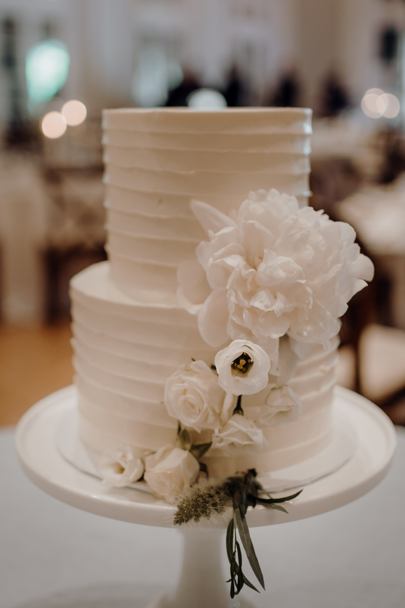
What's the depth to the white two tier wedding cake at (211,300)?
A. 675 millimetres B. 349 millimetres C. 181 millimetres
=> A
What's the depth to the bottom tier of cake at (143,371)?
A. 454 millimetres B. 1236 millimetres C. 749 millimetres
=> C
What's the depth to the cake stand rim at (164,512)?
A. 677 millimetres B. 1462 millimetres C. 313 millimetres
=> A
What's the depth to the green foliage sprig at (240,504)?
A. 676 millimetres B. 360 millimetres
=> A
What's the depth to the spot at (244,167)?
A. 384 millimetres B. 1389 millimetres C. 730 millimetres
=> C
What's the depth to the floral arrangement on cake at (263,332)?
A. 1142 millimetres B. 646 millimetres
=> B
